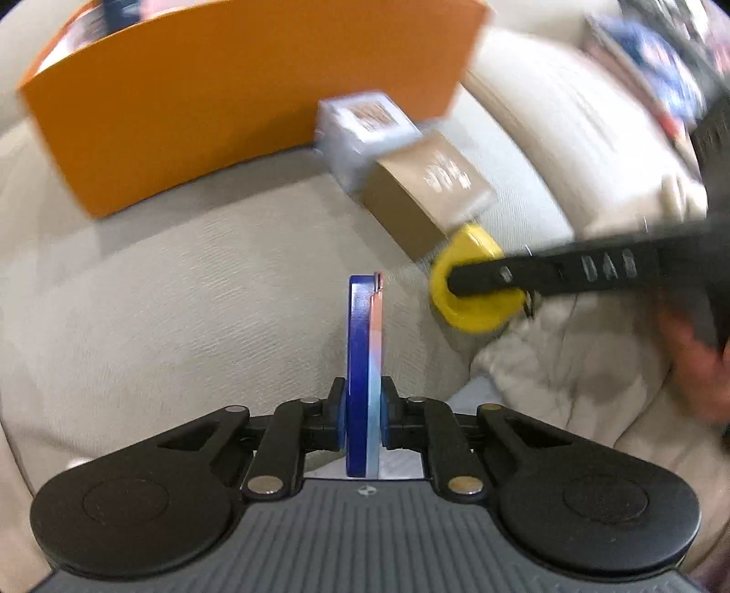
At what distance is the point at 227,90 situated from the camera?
0.163m

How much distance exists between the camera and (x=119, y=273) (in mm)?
184

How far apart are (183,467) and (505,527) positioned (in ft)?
0.215

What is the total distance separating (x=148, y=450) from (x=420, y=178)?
0.640ft

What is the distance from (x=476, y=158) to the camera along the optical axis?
279mm

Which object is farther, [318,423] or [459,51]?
[459,51]

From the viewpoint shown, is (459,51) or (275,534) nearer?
(275,534)

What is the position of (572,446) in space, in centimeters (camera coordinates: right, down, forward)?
(4.8, 3.4, 6.5)

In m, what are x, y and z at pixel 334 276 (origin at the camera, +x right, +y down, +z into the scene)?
(-0.023, -0.018, 0.211)

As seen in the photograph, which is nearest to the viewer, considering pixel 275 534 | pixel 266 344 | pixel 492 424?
pixel 275 534

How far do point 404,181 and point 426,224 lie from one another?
2.9 centimetres

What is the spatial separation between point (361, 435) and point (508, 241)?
0.665 feet

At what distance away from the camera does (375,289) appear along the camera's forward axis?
13.2cm

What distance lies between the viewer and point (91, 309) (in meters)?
0.172

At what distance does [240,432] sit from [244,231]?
0.159 metres

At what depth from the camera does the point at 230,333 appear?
0.187 meters

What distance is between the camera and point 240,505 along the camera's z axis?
53mm

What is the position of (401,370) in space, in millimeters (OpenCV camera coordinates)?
(19, 39, 200)

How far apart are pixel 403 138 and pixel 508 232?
0.116 meters

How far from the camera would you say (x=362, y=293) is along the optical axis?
0.132m

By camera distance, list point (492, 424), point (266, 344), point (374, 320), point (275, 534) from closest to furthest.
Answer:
point (275, 534), point (492, 424), point (374, 320), point (266, 344)

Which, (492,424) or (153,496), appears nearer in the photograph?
(153,496)

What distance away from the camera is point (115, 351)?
0.168 m
